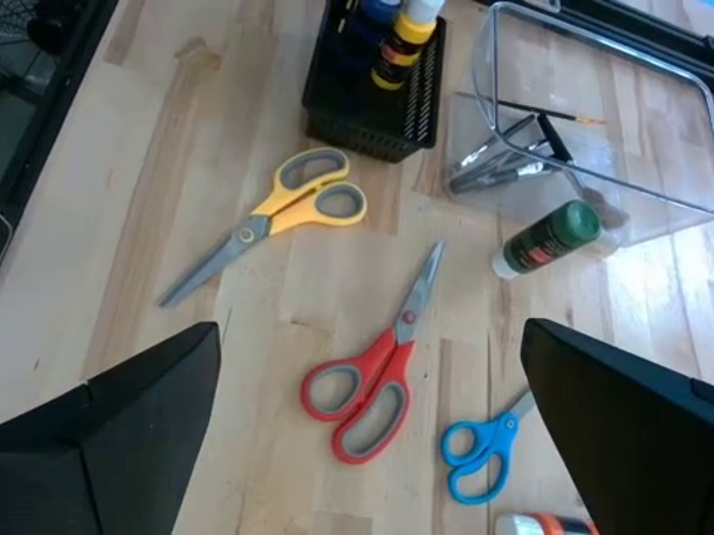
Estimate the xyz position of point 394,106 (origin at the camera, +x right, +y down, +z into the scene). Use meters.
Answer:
(0.035, -0.153, 0.460)

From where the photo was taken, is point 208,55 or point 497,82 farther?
point 497,82

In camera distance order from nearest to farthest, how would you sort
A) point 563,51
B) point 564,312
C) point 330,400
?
point 330,400 < point 564,312 < point 563,51

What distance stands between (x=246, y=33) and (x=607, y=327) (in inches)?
16.85

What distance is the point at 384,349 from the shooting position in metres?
0.364

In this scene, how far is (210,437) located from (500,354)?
237 millimetres

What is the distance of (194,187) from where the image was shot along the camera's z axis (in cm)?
36.7

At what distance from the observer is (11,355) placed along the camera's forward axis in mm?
289

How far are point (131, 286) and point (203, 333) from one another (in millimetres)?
263

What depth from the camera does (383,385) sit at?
1.162 ft

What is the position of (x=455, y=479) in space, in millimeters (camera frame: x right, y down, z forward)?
(71, 152, 351)

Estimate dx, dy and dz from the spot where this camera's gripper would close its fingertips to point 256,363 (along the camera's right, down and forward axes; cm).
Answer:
(-7.7, 5.0, 22.8)

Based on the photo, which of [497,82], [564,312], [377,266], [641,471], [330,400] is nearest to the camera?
[641,471]

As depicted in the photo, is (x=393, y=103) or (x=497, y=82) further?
(x=497, y=82)

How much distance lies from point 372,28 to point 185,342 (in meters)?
0.401

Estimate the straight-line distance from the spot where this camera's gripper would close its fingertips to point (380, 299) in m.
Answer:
0.277

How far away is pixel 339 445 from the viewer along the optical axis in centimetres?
33.2

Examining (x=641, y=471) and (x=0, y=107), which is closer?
(x=641, y=471)

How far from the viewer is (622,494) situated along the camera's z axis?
0.078 m

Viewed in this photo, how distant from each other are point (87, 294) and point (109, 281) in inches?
0.64

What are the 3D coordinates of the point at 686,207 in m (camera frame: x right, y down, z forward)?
(0.262, -0.048, 0.393)

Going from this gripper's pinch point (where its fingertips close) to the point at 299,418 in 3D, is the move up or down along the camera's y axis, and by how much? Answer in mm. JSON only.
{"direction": "down", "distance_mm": 87}

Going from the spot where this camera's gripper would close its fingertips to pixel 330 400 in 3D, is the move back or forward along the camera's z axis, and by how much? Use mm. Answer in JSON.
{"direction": "forward", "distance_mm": 235}

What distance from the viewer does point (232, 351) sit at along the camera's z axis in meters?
0.335

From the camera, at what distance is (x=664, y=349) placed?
466mm

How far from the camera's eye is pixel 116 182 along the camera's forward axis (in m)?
0.349

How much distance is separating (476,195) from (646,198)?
13.6 centimetres
